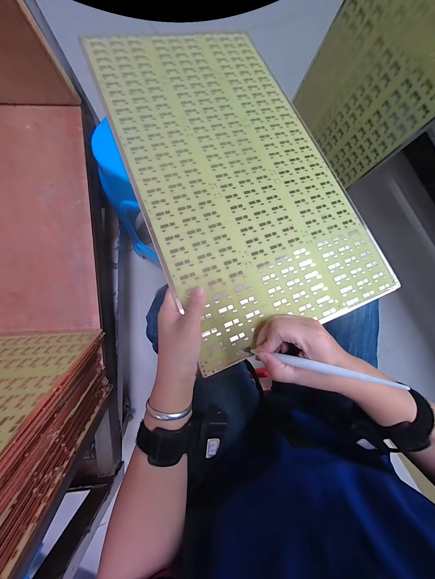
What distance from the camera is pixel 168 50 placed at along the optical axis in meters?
0.351

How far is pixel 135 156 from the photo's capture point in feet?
0.936

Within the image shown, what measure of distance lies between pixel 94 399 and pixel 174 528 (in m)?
0.250

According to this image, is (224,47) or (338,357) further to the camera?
(224,47)

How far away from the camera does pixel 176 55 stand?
13.81 inches

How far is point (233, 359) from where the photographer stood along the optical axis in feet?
0.806

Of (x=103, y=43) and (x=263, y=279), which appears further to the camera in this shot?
(x=103, y=43)

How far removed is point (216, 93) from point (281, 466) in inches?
22.33

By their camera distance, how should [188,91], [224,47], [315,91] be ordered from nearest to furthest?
[188,91] < [224,47] < [315,91]

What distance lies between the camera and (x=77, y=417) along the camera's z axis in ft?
1.050

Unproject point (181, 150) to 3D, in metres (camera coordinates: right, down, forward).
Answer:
(-0.056, -0.215, 0.301)

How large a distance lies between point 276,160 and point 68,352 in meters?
0.487

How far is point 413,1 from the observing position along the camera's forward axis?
0.334 metres

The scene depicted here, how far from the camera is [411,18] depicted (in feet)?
1.125

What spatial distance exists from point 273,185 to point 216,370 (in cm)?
29.0

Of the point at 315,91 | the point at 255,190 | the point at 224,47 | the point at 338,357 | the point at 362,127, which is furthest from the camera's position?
the point at 315,91

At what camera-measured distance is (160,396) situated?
218 millimetres

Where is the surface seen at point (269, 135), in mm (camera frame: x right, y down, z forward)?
(90, -266, 336)

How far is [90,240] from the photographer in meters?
0.388

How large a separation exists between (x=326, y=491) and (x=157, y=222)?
355 millimetres

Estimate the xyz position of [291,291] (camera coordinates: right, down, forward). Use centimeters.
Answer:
(10.4, 0.3, 27.4)

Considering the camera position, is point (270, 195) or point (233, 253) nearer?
point (233, 253)

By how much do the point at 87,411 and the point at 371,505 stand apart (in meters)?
0.407
